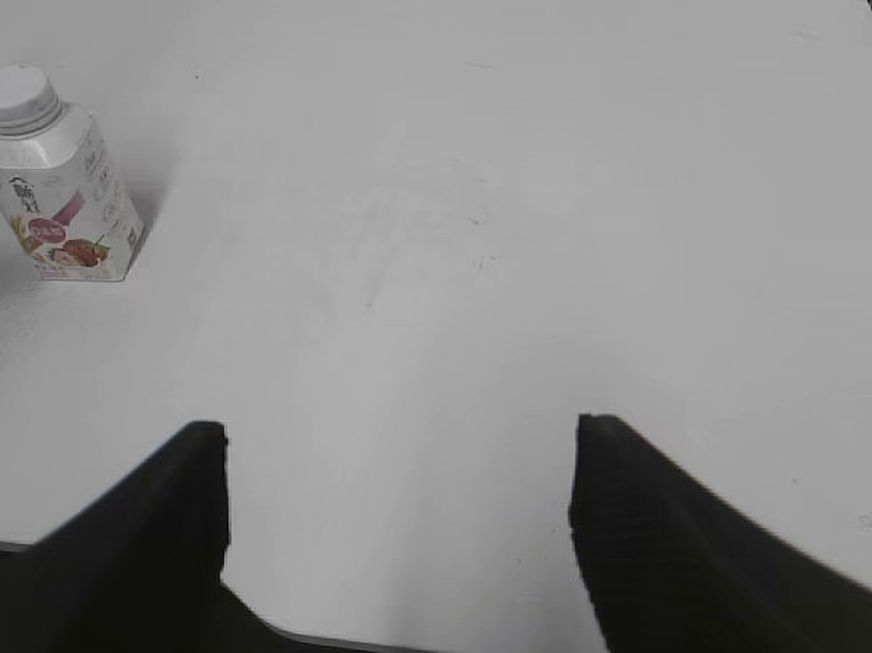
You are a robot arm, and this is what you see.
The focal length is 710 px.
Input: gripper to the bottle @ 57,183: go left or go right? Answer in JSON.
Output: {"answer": "left"}
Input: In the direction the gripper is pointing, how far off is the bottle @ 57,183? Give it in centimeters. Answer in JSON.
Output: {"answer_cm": 28.6}
